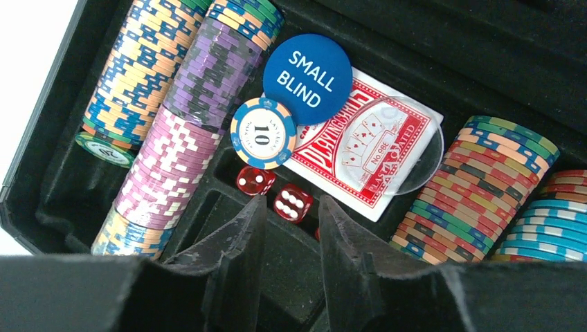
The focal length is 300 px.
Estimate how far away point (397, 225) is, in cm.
15.9
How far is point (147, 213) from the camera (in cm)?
17.0
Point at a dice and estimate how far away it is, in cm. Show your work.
Location: (255, 179)
Endpoints: (237, 178), (271, 185)
Span in the image = sqrt((271 - 237)**2 + (185 - 178)**2) = 35 px
True span ~ 2.1 cm
Distance from the camera = focal length * true span / span in the image = 300 * 2.1 / 35 = 18.0 cm
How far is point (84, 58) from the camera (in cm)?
17.8
